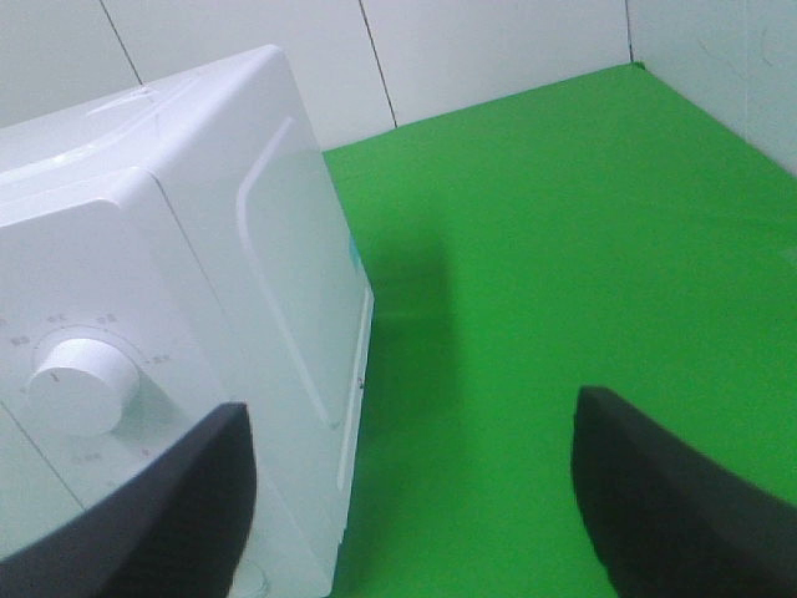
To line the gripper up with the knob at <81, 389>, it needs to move 12.2 centimeters left.
